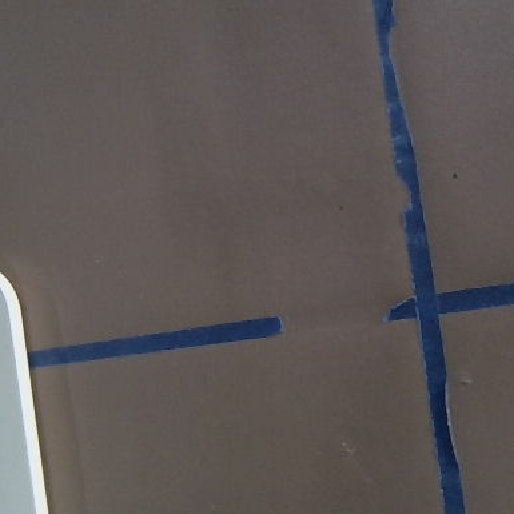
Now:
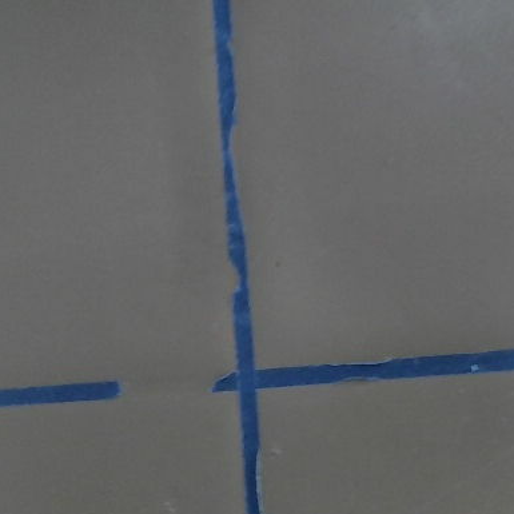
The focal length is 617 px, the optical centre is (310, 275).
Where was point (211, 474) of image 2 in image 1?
[392, 410]
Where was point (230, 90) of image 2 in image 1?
out of view
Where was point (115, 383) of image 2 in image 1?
[276, 319]
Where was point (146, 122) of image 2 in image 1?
[291, 31]
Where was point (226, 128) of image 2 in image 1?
[385, 29]
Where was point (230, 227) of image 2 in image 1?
[396, 140]
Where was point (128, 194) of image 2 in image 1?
[277, 113]
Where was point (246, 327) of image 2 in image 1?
[422, 248]
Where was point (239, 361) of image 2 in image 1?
[417, 285]
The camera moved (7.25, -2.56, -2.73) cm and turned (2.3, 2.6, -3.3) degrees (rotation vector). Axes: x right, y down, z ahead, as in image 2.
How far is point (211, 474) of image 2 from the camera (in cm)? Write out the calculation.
Same point in image 1: (392, 410)
Lens distortion: small
With the camera's turn undone = (392, 410) rotated by (-2.3, -2.6, 3.3) degrees = (356, 439)
Shift in x = 356 - 211 = 145 px
Pixels from centre = 356 - 310 = 46 px
Depth = (focal length * move right - pixels from centre * move ahead) / shift = (617 * 7.25 - 46 * (-2.73)) / 145 = (4473.25 - (-125.58)) / 145 = 4598.83 / 145 = 31.7 cm
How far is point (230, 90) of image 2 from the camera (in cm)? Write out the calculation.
Same point in image 1: out of view, so can't triangulate
Depth: about 32.5 cm
